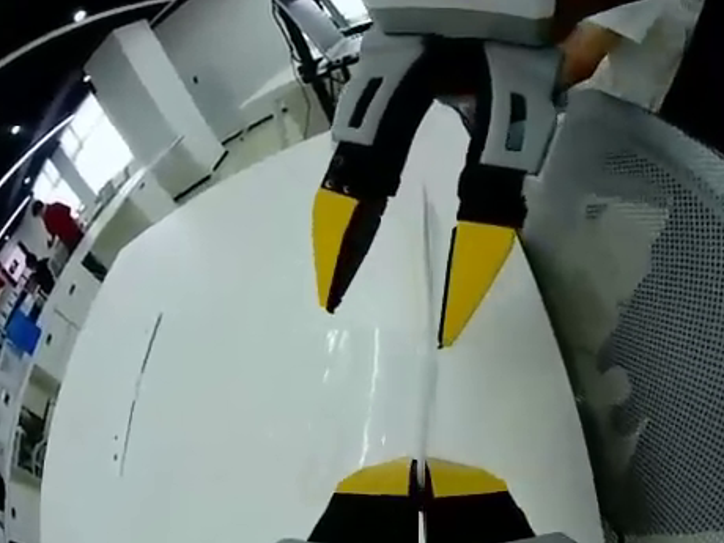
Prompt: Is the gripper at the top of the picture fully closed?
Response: No, its jaws are apart.

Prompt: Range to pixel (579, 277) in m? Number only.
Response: 0.233

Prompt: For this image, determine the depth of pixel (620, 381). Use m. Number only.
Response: 0.176

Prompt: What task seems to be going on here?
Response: Two grippers seem to be handling a thin, pale strand or strip over a white surface.

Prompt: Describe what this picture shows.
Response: Two grippers with yellow and black fingertips are over a white tabletop, the lower one pinching a thin pale strip, with grey mesh on the right and people in a bright room in the background.

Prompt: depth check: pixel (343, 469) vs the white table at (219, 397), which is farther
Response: white table at (219, 397)

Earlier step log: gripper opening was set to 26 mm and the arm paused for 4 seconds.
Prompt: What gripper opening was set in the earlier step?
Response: The gripper opening was set to 26 mm.

